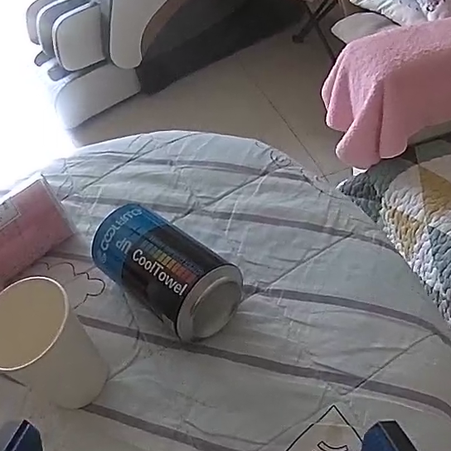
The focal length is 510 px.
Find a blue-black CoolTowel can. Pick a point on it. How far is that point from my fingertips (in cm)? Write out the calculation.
Where the fingertips would meet: pixel (203, 438), depth: about 12.9 cm
Blue-black CoolTowel can: pixel (173, 273), depth: about 35.4 cm
Ahead = object depth - fingertip depth = 35.4 - 12.9 = 22.5 cm
Right of the fingertips: about -1.9 cm
Down from the fingertips: about -5.3 cm
Straight-line distance = sqrt(ahead^2 + right^2 + down^2) = sqrt(22.5^2 + (-1.9)^2 + (-5.3)^2) = 23.2 cm
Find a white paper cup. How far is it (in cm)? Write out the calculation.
Pixel: (31, 337)
Edge pixels: (4, 290), (70, 408)
Apparent span = sqrt((70 - 4)^2 + (408 - 290)^2) = 135 px
True span: about 9.9 cm
Distance = focal length * true span / apparent span = 510 * 9.9 / 135 = 37.4 cm
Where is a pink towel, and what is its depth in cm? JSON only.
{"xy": [395, 82], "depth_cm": 77.4}
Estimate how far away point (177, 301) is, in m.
0.35
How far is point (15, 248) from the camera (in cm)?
44.1
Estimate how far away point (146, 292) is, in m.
0.37
